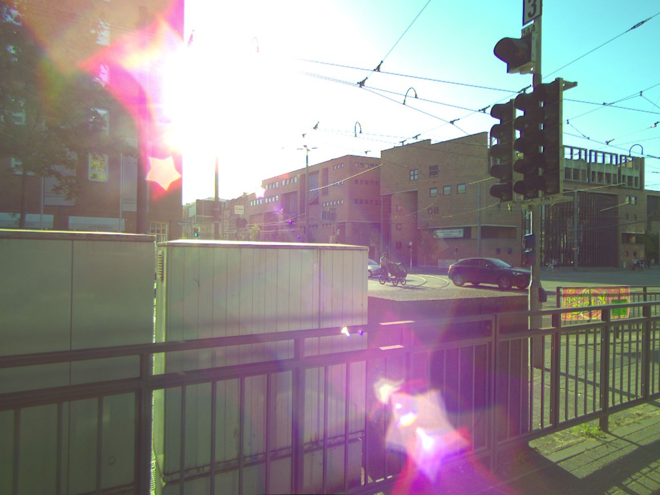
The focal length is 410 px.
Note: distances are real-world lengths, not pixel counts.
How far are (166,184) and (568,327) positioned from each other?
81.6 ft

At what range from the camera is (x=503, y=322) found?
380 inches

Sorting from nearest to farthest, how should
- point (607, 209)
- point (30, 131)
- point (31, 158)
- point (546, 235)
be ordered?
point (31, 158), point (30, 131), point (546, 235), point (607, 209)

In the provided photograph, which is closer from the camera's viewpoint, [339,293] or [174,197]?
[339,293]

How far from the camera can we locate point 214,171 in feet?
106

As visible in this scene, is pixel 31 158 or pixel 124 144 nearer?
pixel 31 158

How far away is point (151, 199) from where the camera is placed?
26.4 meters

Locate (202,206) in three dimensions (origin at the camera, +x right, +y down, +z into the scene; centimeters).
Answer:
(-1026, -317, 3219)

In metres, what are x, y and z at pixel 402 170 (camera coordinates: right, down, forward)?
(13.13, -13.30, 74.61)

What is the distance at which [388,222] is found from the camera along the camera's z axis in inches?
2770

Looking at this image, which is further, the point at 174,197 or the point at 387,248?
the point at 387,248

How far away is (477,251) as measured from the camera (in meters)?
57.3

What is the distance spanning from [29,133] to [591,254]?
77.9 meters

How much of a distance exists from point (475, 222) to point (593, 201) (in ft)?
88.8

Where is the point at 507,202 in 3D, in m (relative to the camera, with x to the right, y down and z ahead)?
(2.48, -0.60, 5.84)

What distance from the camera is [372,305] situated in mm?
12388

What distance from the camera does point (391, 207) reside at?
76.3m

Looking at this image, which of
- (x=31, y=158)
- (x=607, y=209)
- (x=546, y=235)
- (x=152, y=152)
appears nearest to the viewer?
(x=31, y=158)

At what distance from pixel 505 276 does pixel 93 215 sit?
78.8 ft

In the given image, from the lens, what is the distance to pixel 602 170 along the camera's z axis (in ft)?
250

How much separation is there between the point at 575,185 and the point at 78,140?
7816 cm

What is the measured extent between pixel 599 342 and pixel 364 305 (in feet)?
21.0

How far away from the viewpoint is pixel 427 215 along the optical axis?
70463 millimetres
